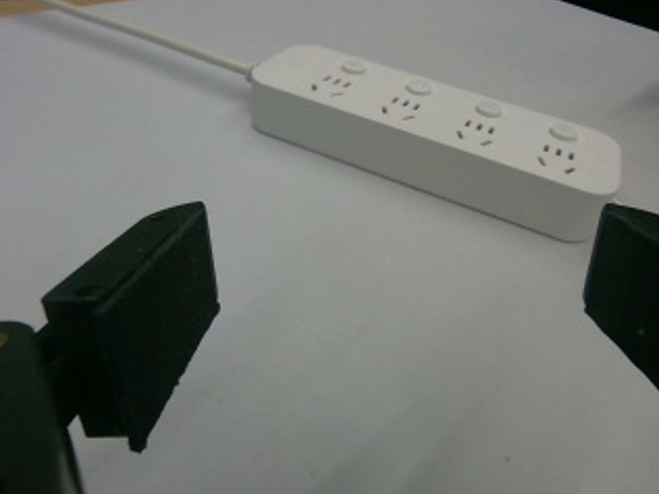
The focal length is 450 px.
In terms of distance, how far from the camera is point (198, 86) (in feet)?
1.008

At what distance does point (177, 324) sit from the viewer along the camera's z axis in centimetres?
8.6

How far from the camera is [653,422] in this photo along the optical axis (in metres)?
0.149

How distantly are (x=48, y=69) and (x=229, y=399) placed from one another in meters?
0.275

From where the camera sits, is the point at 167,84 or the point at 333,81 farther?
the point at 167,84

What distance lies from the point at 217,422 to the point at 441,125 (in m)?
0.173

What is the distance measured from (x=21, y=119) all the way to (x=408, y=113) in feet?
0.703

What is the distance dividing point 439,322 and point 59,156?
0.681 feet

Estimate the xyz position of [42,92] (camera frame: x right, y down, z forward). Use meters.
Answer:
(-0.174, -0.094, 0.289)

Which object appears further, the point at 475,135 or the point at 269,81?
the point at 269,81

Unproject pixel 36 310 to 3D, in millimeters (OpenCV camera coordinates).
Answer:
(-106, 23, 173)

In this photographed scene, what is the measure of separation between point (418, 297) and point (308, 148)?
0.117 metres

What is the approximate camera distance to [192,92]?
30.0 cm

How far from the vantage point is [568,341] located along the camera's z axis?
173 millimetres

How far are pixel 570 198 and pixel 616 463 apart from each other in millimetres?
115

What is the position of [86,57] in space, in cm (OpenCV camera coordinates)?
(-16.8, -13.2, 32.7)

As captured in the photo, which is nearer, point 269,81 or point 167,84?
point 269,81

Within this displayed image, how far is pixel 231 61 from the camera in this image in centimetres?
29.0

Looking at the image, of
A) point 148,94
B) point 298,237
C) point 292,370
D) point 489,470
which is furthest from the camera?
point 148,94

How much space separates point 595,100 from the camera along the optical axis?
341 millimetres

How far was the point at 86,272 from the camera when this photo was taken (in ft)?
0.242

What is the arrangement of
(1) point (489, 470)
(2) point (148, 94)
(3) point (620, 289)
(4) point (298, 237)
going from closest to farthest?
(3) point (620, 289), (1) point (489, 470), (4) point (298, 237), (2) point (148, 94)

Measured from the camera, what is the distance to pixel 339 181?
0.792 ft
